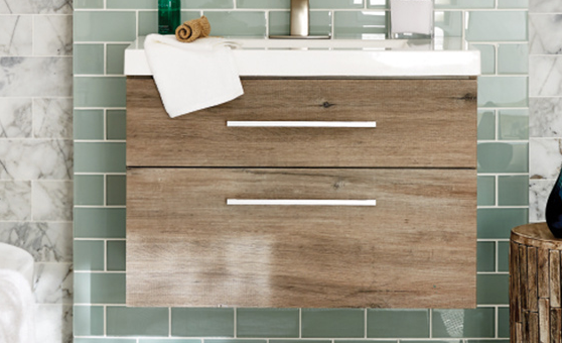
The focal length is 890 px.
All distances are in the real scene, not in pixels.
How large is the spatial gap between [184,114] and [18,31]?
3.10 ft

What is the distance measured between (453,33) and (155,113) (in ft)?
3.28

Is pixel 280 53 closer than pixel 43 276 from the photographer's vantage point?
Yes

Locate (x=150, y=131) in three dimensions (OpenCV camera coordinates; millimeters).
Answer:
(-340, -104, 2360)

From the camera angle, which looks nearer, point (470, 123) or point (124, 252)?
point (470, 123)

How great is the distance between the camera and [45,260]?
121 inches

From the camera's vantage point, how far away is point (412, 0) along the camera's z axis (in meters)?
2.65

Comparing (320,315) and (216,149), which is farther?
(320,315)

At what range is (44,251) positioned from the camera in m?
3.06

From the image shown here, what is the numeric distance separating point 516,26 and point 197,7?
3.27 ft

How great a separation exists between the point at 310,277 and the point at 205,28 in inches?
30.1

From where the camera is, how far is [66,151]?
303 centimetres

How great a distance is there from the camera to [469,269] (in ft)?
7.69

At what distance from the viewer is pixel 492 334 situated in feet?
9.34

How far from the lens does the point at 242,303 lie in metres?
2.39

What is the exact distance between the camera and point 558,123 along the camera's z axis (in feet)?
9.62

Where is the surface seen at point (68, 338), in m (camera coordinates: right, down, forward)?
(-0.72, 0.57, 3.10)

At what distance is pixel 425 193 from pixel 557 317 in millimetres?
460

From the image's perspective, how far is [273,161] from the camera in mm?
2344

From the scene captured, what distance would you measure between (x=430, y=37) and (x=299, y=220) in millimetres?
751

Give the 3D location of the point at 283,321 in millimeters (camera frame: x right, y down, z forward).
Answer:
(9, 482, 2885)
